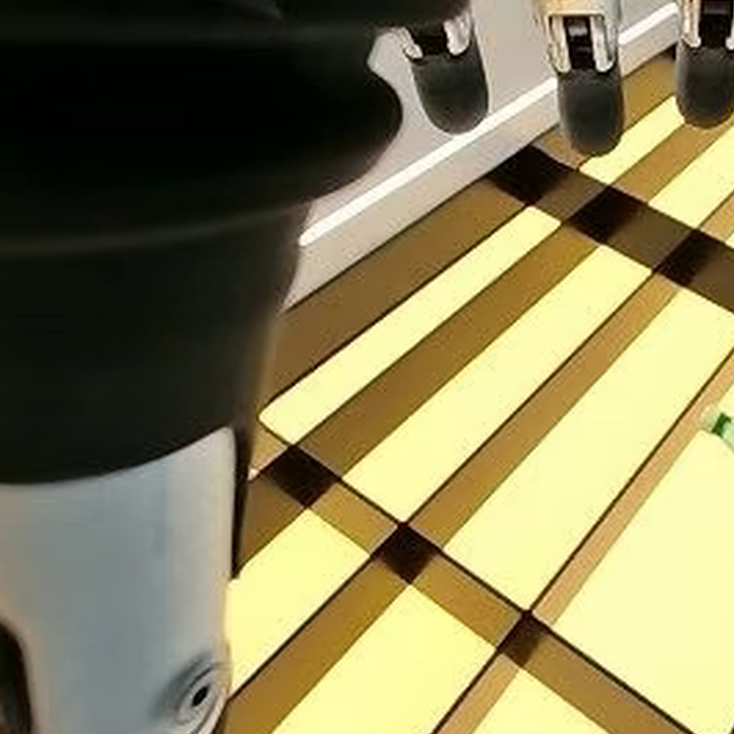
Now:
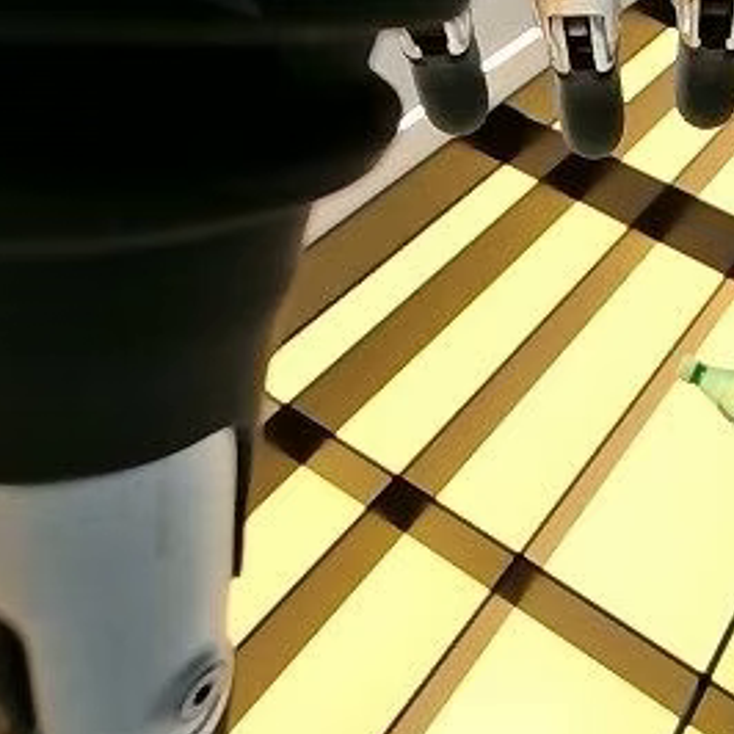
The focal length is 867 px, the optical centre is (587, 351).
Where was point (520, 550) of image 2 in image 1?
[528, 608]
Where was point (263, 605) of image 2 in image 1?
[263, 650]
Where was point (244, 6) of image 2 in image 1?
on the gripper
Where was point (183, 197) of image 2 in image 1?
on the gripper
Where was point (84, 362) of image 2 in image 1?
on the gripper
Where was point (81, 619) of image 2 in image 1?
on the gripper
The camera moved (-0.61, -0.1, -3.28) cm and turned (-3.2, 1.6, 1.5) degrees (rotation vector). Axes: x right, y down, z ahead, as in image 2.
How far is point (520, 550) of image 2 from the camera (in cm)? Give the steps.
Same point in image 1: (528, 608)
Lens distortion: small
Corrected for the turn = (528, 608) rotated by (3.2, -1.6, -1.5) degrees = (511, 558)
Parallax in x = 511 - 520 = -9 px, too small to triangulate
Depth by eye ≈ 82.4 cm
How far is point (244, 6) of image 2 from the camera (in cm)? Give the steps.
Same point in image 1: it moves with the camera, so can't triangulate
Depth by eye ≈ 5.8 cm
